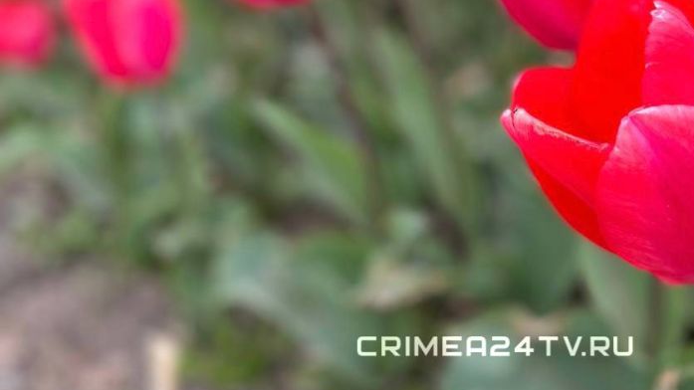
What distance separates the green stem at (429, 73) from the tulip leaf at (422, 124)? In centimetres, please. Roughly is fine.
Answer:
Around 4 centimetres.
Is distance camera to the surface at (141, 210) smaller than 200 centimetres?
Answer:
yes
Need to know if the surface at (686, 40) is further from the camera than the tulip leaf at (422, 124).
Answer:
no
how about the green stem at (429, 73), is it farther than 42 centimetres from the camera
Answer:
yes
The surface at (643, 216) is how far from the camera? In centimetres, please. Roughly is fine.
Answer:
37 centimetres or so.
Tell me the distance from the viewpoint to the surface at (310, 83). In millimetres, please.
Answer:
Roughly 706 millimetres from the viewpoint.
